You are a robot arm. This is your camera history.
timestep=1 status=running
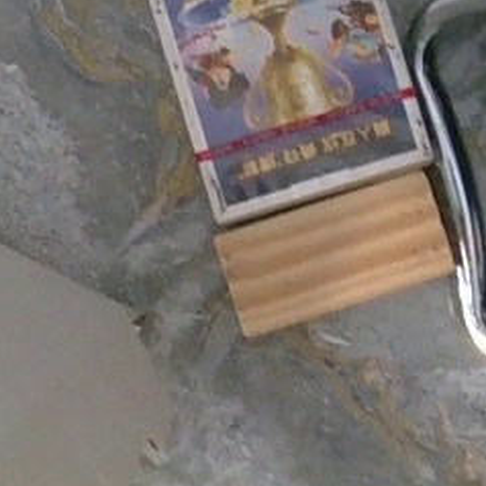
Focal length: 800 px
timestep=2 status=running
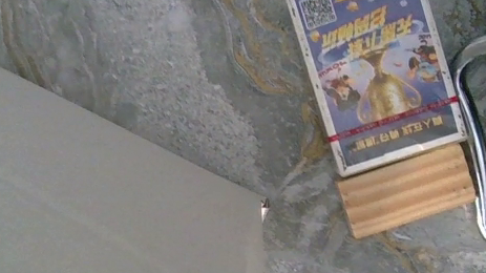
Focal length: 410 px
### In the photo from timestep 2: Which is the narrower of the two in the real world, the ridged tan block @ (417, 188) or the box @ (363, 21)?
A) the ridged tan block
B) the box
A

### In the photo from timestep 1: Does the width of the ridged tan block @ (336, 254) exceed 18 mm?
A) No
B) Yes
B

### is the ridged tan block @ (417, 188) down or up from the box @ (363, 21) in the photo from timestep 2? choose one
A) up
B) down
B

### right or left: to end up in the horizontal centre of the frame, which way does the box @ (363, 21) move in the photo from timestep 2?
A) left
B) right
A

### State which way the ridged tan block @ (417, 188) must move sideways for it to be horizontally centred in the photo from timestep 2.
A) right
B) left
B

